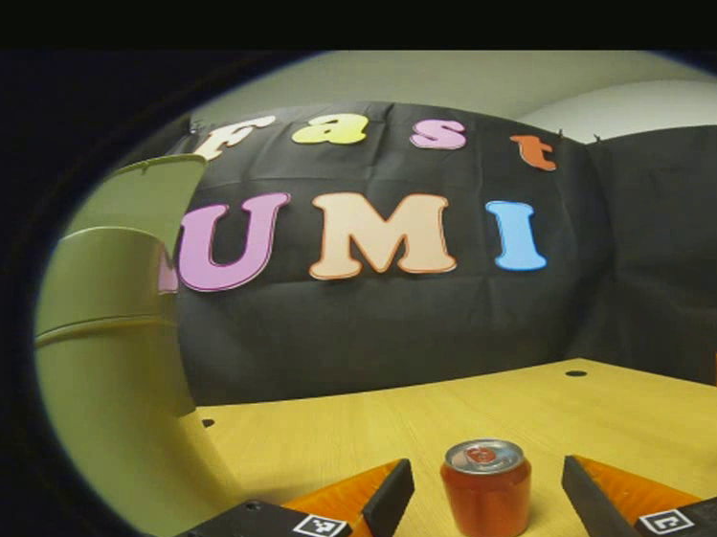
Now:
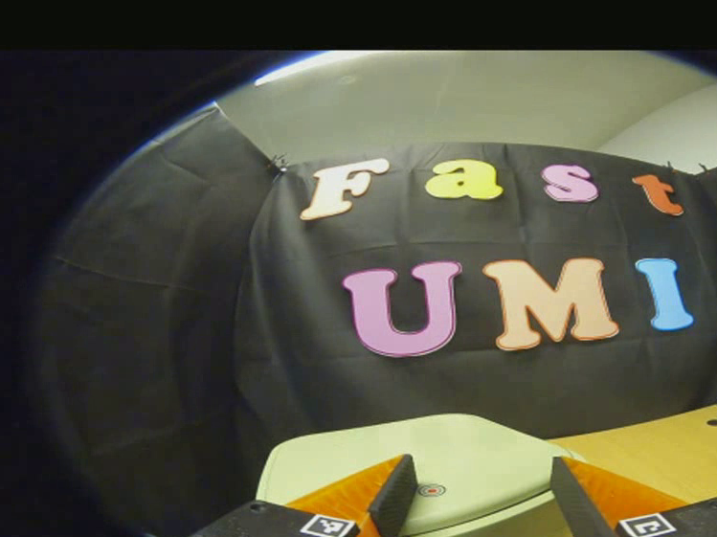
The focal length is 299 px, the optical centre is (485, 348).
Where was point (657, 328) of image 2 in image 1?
[501, 267]
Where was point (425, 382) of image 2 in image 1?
[236, 320]
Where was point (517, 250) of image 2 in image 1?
[357, 185]
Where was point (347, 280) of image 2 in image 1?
[184, 218]
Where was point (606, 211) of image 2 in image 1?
[468, 158]
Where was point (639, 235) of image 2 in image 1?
[498, 181]
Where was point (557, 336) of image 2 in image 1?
[381, 267]
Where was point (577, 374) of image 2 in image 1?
[404, 312]
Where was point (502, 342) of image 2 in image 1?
[316, 270]
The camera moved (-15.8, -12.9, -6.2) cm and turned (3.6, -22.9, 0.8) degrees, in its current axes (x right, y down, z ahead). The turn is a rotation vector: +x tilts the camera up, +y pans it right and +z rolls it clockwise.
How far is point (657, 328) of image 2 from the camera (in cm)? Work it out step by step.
In image 1: (501, 267)
Lens distortion: too large to triangulate
Depth ≈ 77.6 cm
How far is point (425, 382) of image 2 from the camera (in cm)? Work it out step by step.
In image 1: (236, 320)
Lens distortion: too large to triangulate
Depth ≈ 74.9 cm
